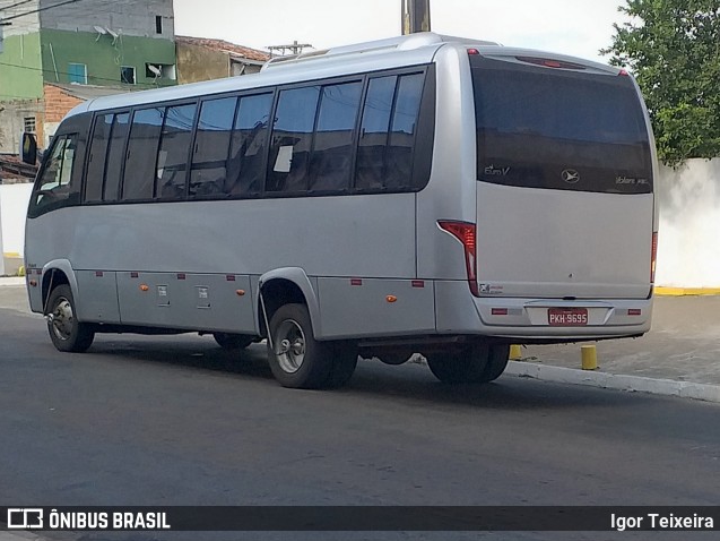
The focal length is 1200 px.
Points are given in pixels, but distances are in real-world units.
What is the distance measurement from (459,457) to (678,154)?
1140cm

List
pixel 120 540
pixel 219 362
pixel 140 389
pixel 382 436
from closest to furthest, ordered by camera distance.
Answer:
pixel 120 540, pixel 382 436, pixel 140 389, pixel 219 362

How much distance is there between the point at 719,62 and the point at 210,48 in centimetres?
4423

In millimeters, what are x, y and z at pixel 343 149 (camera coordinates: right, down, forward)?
(-162, -1149, 11493)

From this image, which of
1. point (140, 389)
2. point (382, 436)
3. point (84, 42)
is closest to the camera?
point (382, 436)

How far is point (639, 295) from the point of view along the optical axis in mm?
11342

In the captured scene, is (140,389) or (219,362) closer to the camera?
(140,389)

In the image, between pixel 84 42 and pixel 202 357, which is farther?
pixel 84 42

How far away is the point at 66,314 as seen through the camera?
1551cm

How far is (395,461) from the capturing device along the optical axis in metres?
8.57

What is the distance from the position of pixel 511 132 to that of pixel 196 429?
3.75m

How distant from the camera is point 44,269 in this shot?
15814 millimetres

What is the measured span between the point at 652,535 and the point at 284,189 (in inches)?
252

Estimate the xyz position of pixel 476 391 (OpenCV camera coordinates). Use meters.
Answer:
(1.20, 1.24, 12.42)

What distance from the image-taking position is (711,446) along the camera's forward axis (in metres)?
9.29

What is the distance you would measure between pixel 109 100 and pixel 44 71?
40503 millimetres

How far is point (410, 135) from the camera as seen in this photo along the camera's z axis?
1078cm

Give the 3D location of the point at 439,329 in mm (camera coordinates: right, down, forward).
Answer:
(694, 520, 10562)

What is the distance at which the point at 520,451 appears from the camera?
894 centimetres

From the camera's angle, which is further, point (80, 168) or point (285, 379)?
point (80, 168)

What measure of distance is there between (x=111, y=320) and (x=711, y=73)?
9.72 metres

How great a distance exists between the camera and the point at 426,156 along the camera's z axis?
10578 mm

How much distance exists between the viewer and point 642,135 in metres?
11.5
